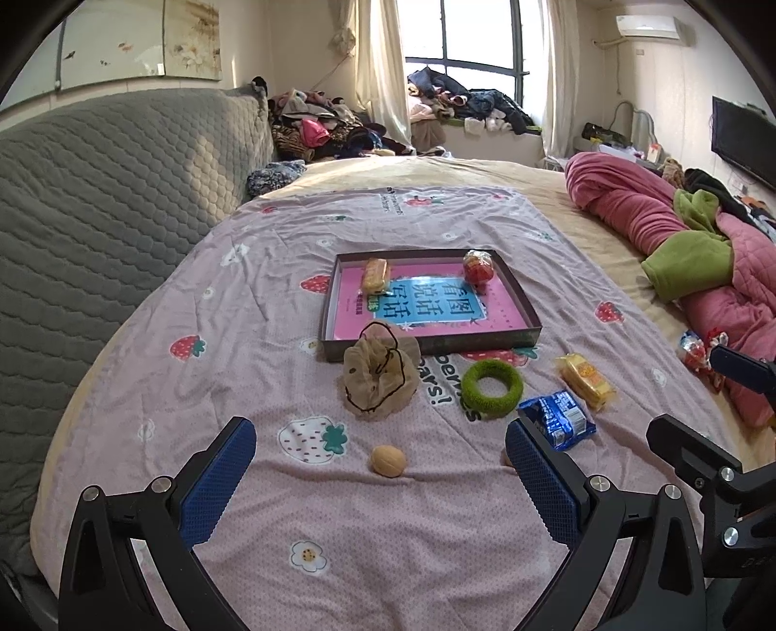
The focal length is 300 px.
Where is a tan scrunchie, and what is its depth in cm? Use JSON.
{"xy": [381, 376], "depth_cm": 33.4}
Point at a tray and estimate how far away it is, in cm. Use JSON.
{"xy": [525, 310], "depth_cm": 42.6}
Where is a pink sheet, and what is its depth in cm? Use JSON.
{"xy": [233, 340], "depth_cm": 41.7}
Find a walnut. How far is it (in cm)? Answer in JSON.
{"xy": [388, 460], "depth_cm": 26.1}
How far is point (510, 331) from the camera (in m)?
0.38
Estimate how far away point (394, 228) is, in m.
0.66
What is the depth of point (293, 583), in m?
0.18
